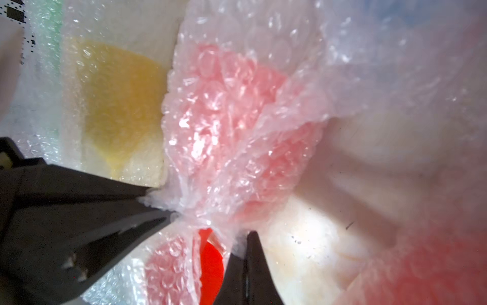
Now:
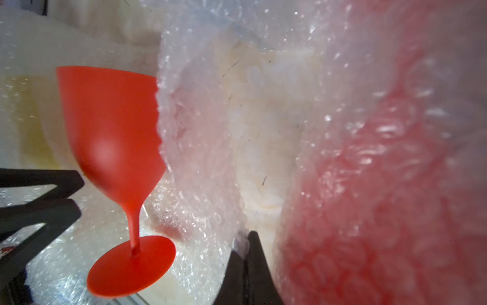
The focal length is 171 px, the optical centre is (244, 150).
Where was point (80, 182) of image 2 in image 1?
moved
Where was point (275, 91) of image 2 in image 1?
[398, 125]
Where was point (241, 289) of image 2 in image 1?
on the gripper
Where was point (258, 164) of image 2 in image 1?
[345, 204]
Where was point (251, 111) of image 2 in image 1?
[354, 140]
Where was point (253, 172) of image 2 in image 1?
[335, 211]
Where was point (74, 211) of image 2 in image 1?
moved
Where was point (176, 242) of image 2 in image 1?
hidden
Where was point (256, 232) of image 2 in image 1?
on the gripper
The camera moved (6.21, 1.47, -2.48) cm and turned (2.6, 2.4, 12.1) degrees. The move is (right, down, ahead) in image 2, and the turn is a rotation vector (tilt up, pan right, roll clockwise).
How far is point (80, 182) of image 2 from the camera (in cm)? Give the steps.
In image 1: it moved, so can't triangulate
Depth: about 15.0 cm
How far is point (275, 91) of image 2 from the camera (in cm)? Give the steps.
In image 1: (398, 125)
Lens distortion: small
Without the rotation = (398, 125) rotated by (-2.6, -2.4, -12.1) degrees = (377, 104)
Disparity in x = 377 - 275 = 102 px
Pixels from centre = 377 - 244 = 133 px
Depth = (focal length * move right - pixels from centre * move ahead) / disparity = (171 * 6.21 - 133 * (-2.48)) / 102 = (1061.91 - (-329.84)) / 102 = 1391.75 / 102 = 13.6 cm
